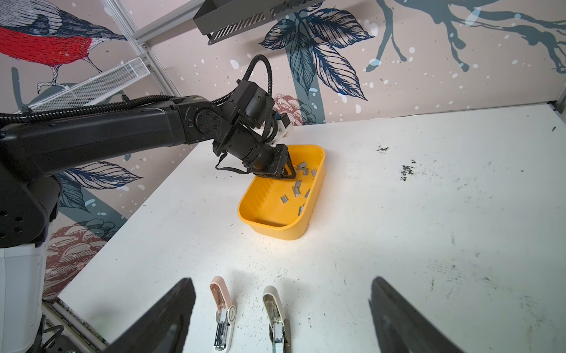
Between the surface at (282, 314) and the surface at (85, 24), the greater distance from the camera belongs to the surface at (85, 24).
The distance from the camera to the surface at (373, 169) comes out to 49 centimeters.
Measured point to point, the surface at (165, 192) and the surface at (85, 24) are 56 centimeters apart.
